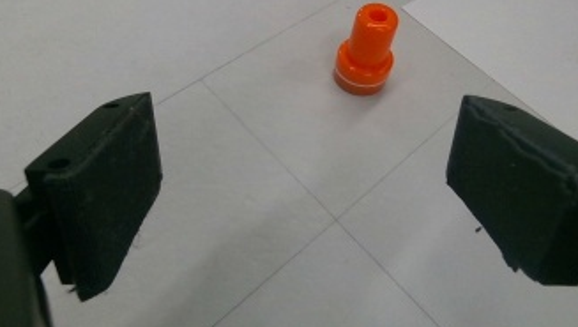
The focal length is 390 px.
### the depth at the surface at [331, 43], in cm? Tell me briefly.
19.7 cm from the camera.

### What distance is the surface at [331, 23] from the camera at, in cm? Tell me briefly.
Looks like 20.3 cm.

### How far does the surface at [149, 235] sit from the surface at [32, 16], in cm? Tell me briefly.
14.1 cm

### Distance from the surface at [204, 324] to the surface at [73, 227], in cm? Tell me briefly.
Around 7.3 cm, point to point.

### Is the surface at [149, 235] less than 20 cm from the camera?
Yep

